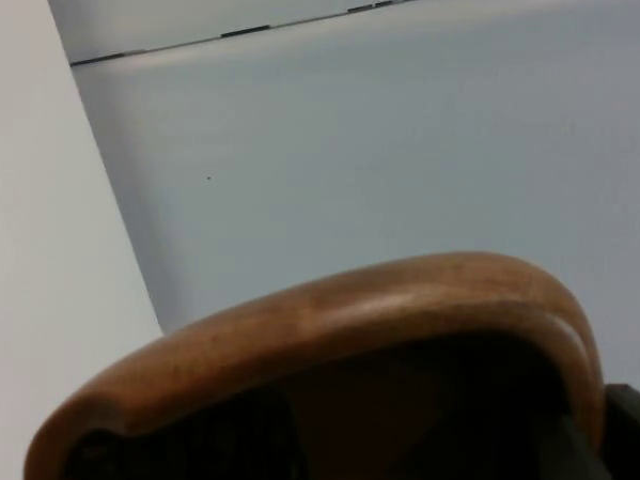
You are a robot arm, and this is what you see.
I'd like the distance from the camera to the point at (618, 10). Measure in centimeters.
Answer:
43.6 cm
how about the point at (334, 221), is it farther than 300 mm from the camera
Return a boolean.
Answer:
True
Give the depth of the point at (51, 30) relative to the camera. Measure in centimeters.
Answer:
51.1 cm
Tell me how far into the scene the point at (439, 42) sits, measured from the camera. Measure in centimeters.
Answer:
46.8 cm
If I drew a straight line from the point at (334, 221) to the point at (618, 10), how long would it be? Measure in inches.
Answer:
9.9 in
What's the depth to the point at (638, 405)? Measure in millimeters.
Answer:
106 mm
